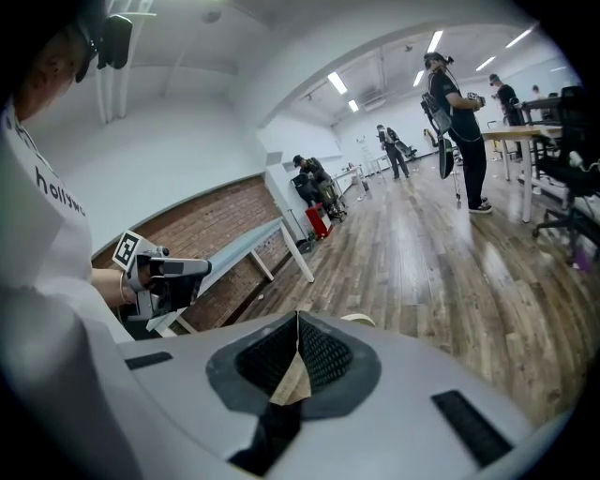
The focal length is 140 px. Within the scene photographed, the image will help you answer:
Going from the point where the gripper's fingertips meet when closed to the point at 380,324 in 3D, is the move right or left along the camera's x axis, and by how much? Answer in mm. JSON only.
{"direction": "right", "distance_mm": 504}

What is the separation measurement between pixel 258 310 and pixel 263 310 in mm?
87

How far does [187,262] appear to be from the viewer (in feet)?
0.654

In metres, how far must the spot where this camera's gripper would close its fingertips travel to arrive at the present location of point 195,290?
0.233

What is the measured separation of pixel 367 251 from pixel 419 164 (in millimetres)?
4977

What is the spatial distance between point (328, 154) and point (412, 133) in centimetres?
363.7

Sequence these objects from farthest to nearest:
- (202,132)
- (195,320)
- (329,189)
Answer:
(329,189) > (202,132) > (195,320)

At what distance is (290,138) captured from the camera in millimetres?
2814

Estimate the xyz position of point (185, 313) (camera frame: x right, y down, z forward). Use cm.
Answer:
(-112.9, 70.0, 110.1)

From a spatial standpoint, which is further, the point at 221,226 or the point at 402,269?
the point at 221,226

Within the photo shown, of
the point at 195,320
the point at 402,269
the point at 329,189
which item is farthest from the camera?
the point at 329,189

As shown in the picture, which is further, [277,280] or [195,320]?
[277,280]

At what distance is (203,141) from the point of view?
137.8 cm

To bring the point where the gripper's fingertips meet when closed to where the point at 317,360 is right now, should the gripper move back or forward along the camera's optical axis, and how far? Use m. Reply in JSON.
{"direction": "back", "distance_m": 0.024}

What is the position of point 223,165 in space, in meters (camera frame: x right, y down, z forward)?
(-0.972, -1.004, 1.576)

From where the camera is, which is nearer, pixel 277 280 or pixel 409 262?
pixel 409 262

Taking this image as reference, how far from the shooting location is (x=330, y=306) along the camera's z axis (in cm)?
107.7

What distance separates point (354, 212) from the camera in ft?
8.863

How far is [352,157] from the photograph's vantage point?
5192 mm

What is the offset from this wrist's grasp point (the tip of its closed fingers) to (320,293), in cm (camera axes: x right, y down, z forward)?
(20.3, 41.6, 115.3)

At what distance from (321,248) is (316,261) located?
0.300 meters

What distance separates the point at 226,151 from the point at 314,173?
148.2 centimetres

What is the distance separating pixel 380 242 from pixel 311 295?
3.118ft

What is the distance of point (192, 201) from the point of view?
135.1 cm

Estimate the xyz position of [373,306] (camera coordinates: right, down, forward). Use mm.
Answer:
(517, 437, 872)

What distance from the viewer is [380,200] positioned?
261.7cm

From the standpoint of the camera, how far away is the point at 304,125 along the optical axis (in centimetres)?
344.0
